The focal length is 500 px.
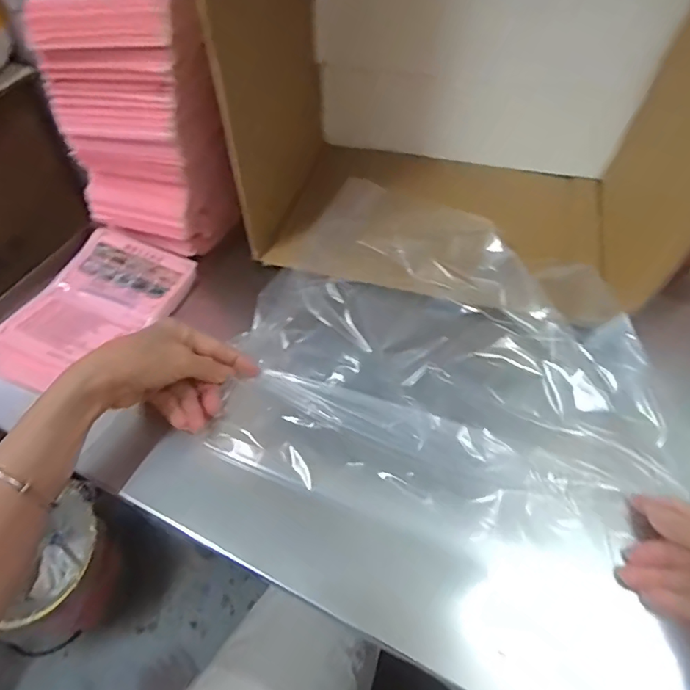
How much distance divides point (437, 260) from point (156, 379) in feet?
0.96

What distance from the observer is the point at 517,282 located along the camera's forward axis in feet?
1.59

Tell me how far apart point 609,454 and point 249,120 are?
0.59m

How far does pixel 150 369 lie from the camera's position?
14.86 inches

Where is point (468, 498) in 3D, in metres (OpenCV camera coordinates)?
(0.094, 0.118, 0.385)

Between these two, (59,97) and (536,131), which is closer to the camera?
(59,97)

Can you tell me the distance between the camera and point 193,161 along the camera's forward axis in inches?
18.32

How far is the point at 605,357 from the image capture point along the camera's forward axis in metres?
0.45

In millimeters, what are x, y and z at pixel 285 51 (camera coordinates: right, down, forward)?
(-80, -396, 667)

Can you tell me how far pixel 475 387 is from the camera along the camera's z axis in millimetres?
424

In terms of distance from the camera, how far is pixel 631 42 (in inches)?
21.04

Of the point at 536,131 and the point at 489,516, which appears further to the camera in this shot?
the point at 536,131

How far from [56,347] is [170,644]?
0.72m

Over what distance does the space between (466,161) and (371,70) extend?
16.2 centimetres

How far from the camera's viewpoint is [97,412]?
1.183ft

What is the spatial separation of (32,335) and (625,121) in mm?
666

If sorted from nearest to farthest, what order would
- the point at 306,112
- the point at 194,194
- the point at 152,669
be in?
the point at 194,194 → the point at 306,112 → the point at 152,669

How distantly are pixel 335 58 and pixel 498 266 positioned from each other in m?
0.32

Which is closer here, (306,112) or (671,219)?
(671,219)

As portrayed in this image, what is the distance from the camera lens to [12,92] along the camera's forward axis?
2.027 feet

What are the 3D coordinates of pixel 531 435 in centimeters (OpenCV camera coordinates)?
(15.1, 7.4, 41.4)

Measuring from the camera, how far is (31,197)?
704 millimetres

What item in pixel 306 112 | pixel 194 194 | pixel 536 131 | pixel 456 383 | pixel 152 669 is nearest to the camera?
pixel 456 383
